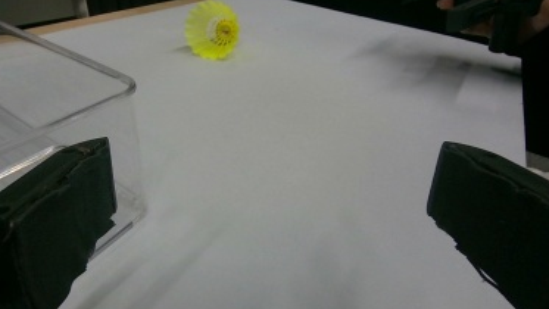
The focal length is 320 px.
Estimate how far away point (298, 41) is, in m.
0.437
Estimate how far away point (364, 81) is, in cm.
35.4
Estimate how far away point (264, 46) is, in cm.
41.2
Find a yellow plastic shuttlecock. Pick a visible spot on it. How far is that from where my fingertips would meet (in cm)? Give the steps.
Where the fingertips would meet: pixel (268, 161), depth ~ 11.4 cm
Yellow plastic shuttlecock: pixel (212, 25), depth ~ 36.5 cm
Forward = object depth - fingertip depth = 36.5 - 11.4 = 25.1 cm
Right of the fingertips ~ -4.3 cm
Down from the fingertips ~ -13.8 cm
Distance = sqrt(forward**2 + right**2 + down**2) = sqrt(25.1**2 + (-4.3)**2 + (-13.8)**2) = 29.0 cm
